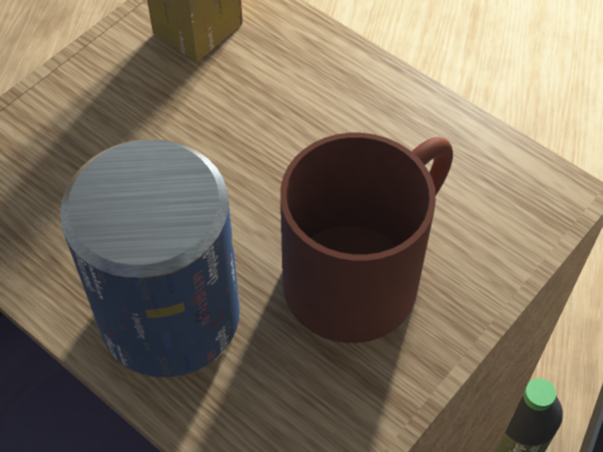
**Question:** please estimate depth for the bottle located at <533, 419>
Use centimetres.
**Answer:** around 100.6 centimetres

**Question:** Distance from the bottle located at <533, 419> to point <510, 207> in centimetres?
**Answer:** around 49.9 centimetres

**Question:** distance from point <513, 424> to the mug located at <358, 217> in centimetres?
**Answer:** around 55.0 centimetres

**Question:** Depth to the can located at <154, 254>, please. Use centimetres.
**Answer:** around 42.0 centimetres

